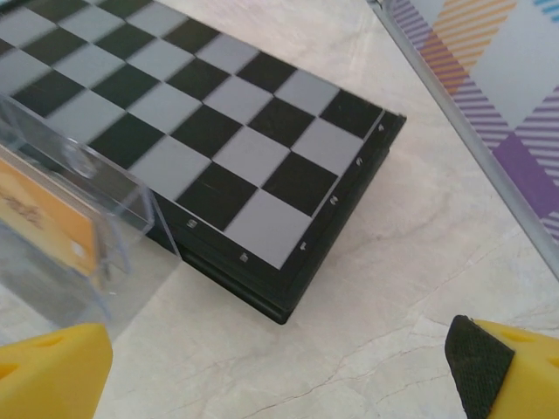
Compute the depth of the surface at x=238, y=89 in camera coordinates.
approximately 10.7 inches
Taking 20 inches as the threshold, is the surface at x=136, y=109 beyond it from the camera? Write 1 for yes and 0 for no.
0
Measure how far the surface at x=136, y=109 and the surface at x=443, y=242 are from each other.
approximately 10.0 inches
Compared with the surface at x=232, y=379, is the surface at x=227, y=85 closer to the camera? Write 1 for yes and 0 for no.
0
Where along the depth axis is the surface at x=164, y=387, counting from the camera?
approximately 7.9 inches
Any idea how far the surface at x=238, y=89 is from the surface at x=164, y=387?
approximately 8.5 inches
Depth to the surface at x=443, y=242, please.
approximately 10.3 inches
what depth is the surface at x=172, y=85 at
approximately 10.6 inches
